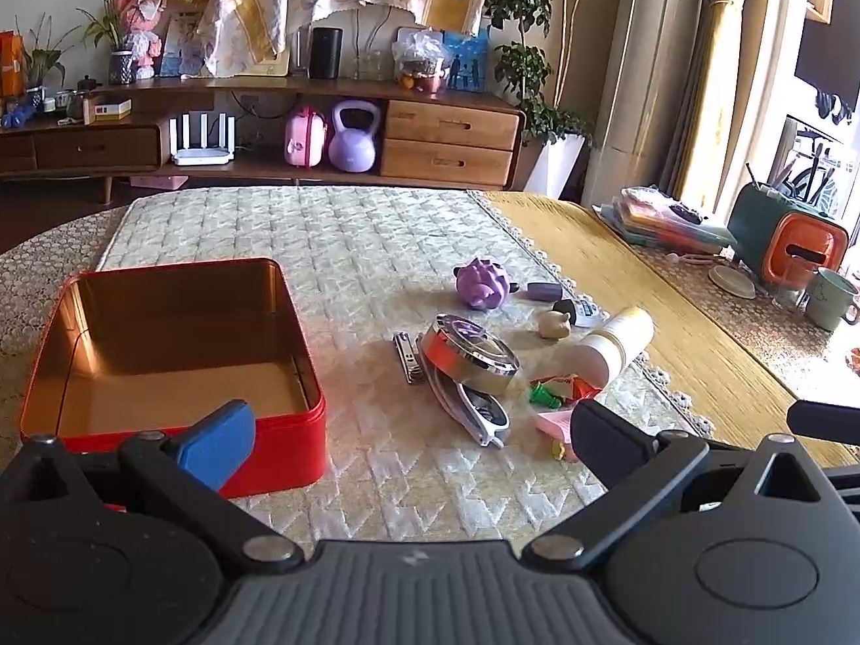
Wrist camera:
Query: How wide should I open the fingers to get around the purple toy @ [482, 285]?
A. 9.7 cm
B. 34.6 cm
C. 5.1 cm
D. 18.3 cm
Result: C.
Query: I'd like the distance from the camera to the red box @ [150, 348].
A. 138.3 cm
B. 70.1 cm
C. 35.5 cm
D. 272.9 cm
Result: C.
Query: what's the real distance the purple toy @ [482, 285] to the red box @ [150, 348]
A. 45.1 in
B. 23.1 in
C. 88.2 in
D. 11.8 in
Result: D.
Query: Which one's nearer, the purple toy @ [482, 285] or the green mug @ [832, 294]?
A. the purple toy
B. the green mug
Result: A.
